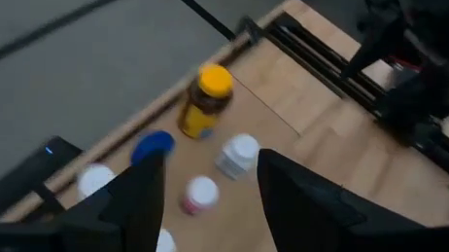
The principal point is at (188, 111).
how far is the white bottle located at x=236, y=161 from the camera along each axis (x right, y down, z forward)? give three numbers in inches.
(2.9, 2.9, 18.5)
